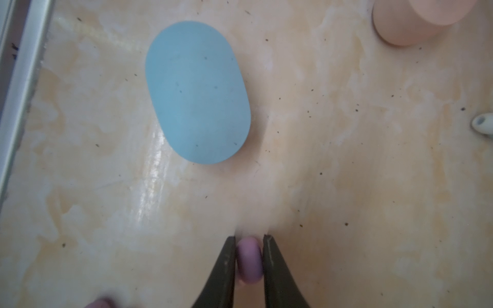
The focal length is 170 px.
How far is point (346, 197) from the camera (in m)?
0.11
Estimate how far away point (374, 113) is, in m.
0.11
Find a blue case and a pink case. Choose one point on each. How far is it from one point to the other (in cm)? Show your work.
Blue case: pixel (197, 93), depth: about 7.3 cm
Pink case: pixel (411, 23), depth: about 8.8 cm
Difference in the image plane: about 11.2 cm
Depth difference = 8.8 - 7.3 = 1.5 cm
Straight-line distance = sqrt(difference in the image plane^2 + depth difference^2) = sqrt(11.2^2 + 1.5^2) = 11.3 cm
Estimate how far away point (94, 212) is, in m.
0.10
